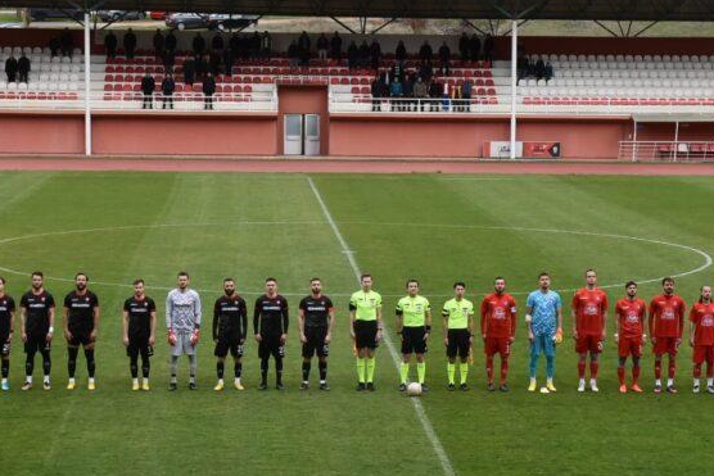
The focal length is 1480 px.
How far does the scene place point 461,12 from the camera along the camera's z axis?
209 feet

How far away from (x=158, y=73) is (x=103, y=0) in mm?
3769

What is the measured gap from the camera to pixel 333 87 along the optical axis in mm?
60556

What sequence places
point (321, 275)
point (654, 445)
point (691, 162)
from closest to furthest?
point (654, 445), point (321, 275), point (691, 162)

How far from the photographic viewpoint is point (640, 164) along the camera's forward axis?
185 ft

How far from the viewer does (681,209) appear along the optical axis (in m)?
39.9

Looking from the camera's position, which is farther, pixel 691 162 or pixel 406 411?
pixel 691 162

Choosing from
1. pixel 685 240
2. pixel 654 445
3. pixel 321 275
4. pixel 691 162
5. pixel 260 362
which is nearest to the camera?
pixel 654 445

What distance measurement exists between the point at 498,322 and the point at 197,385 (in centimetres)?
422

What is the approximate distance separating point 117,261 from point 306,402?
11.2 m

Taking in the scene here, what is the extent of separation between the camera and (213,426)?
18.0 metres

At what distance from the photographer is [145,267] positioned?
28.9 m

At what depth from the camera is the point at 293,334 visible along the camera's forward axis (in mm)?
23433

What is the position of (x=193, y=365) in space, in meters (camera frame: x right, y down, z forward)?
(-2.21, 1.72, 19.98)

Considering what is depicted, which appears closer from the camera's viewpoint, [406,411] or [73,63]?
[406,411]

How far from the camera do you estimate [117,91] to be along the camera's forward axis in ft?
200

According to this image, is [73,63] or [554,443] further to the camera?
[73,63]

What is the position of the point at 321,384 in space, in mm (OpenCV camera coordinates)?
(-480, 1994, 20105)

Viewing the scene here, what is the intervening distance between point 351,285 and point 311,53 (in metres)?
37.6

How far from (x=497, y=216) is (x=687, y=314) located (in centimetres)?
1330

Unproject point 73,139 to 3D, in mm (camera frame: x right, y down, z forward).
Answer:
(-11287, -3943, 59136)

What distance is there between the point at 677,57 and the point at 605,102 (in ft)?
19.0

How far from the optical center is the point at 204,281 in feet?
90.4
